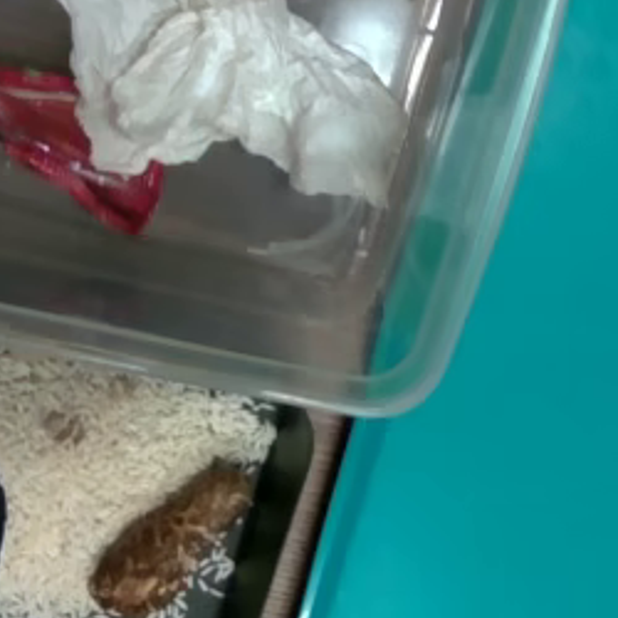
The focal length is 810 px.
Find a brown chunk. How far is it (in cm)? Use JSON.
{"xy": [147, 564], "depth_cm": 30.2}
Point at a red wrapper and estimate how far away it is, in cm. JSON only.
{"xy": [16, 105], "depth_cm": 25.5}
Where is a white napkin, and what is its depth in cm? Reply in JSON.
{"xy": [201, 67], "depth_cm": 26.5}
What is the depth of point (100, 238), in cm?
29.9
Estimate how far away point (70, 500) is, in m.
0.309
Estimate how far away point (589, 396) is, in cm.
34.1
